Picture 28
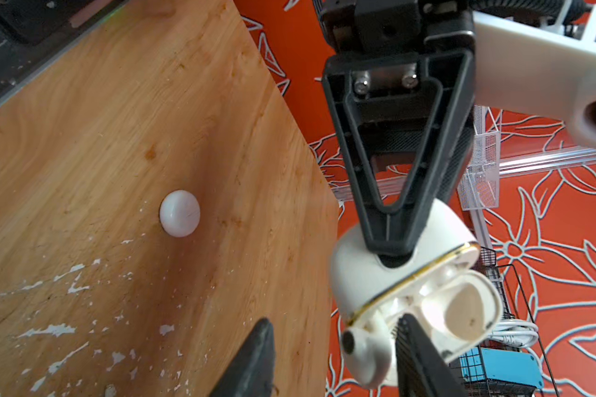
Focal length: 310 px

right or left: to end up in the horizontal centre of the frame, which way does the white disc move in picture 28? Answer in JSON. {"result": "right"}
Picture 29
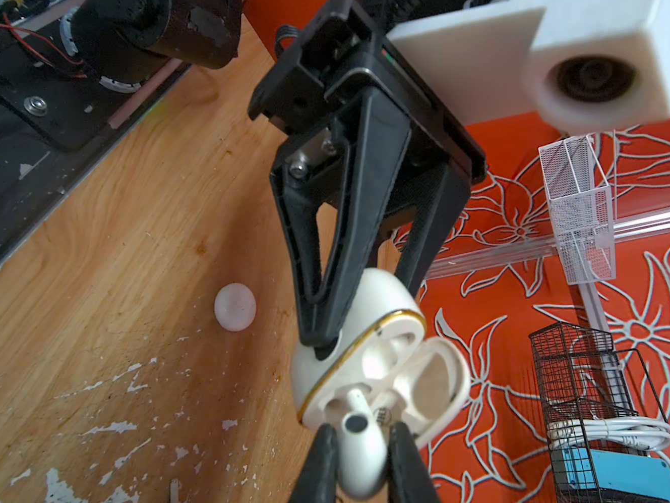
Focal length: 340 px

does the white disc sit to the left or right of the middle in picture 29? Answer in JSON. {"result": "left"}
